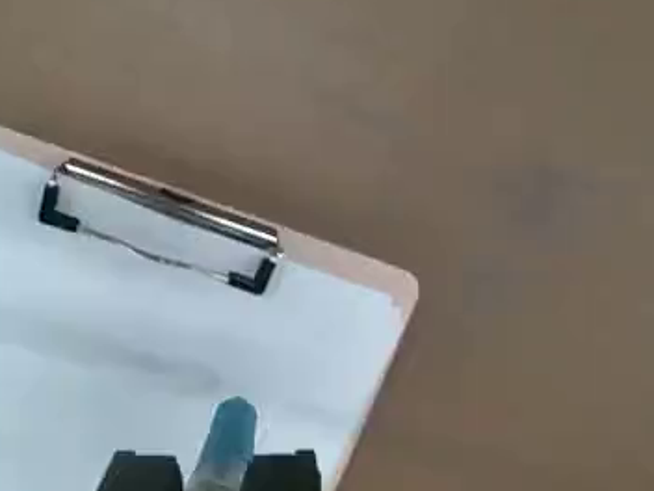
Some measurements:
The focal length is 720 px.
Estimate how far point column 636, row 410 lies from point column 136, row 372 in the physical scene. Answer in a sentence. In the real scene, point column 136, row 372 and point column 636, row 410 are separated by 23.2 cm, point to point.
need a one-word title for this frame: Clipboard
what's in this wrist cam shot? A clipboard holding white paper lies on a brown surface, with a blue-tipped object between dark gripper jaws at the bottom edge.
Which object, point column 636, row 410 or the metal clip @ column 160, row 222, has more distance to the camera? Answer in a sentence. Of point column 636, row 410 and the metal clip @ column 160, row 222, the more distant from the viewpoint is point column 636, row 410.
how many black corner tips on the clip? two black tips
How far from point column 536, row 465 is the metal clip @ column 160, row 222? Answer in a sentence. Between the metal clip @ column 160, row 222 and point column 536, row 465, the distance is 20.9 cm.
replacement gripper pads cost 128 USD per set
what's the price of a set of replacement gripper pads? A set of replacement gripper pads costs 128 USD.
